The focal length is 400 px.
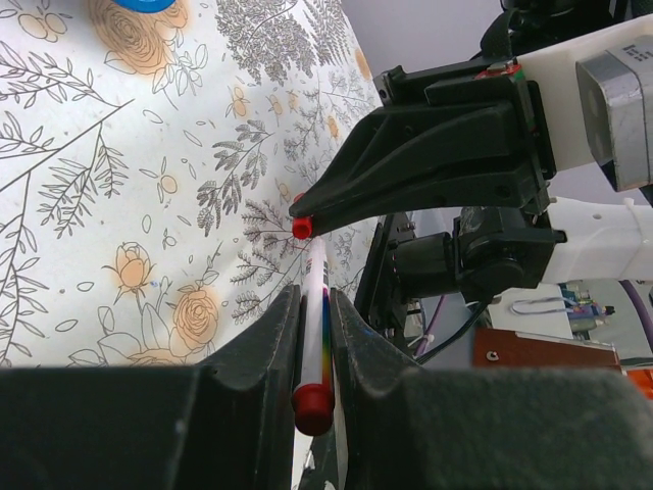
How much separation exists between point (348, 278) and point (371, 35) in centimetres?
38.5

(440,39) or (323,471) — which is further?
(440,39)

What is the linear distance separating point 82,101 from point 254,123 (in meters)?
0.12

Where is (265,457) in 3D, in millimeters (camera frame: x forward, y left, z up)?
(63, 8, -33)

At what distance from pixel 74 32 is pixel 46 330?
12.2 cm

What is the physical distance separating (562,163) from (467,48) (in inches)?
16.54

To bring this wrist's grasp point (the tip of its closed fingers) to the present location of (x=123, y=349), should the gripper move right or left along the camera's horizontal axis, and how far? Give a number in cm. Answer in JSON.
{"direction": "left", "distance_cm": 7.4}

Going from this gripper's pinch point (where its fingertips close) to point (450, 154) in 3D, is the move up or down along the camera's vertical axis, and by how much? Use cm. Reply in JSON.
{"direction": "up", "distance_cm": 6.2}

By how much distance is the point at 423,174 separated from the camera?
0.20m

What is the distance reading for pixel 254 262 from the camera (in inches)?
9.20

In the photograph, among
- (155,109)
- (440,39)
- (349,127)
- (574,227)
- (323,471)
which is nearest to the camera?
(155,109)

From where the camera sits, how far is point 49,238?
13.9 centimetres

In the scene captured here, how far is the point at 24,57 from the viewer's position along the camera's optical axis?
0.477 ft

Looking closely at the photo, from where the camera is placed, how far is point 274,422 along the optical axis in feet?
0.20

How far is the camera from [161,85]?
0.20 m

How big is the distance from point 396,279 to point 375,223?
0.06 metres

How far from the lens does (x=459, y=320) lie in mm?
646

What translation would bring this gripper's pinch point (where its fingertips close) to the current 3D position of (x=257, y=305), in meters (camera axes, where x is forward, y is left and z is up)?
(0.078, 0.033, -0.014)

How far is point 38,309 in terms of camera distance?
13.1 centimetres

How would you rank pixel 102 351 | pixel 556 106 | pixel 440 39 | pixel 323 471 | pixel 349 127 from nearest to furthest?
pixel 102 351 → pixel 556 106 → pixel 323 471 → pixel 349 127 → pixel 440 39

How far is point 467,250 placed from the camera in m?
0.33

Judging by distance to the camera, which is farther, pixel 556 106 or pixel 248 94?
pixel 248 94

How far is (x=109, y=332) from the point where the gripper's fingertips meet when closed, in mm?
79

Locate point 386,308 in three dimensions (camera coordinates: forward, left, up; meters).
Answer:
(0.370, -0.063, -0.055)

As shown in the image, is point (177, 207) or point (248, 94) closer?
point (177, 207)

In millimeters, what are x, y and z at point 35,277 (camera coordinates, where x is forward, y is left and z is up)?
(133, 95, -9)

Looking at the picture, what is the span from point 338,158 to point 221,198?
0.07 metres
